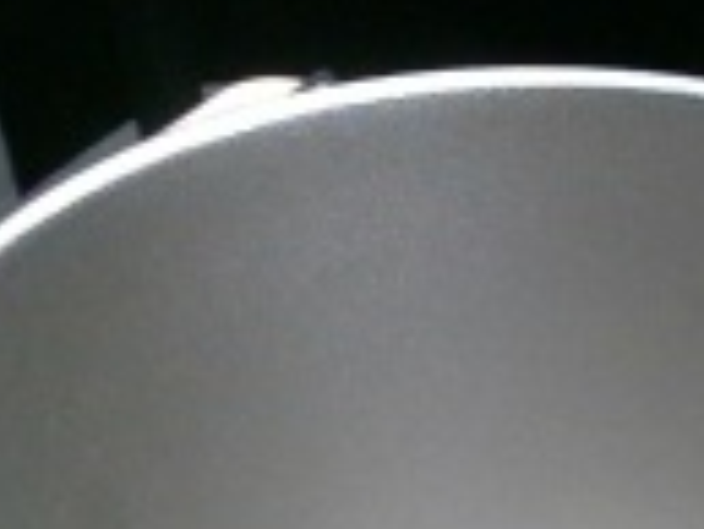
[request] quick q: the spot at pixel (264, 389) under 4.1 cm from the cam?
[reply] no
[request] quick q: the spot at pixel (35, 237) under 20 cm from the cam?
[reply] yes
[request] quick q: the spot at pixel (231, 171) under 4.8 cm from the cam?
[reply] no
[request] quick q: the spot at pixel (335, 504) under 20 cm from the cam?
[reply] yes
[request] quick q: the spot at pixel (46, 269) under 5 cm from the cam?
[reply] no
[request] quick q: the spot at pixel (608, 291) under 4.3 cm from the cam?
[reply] no
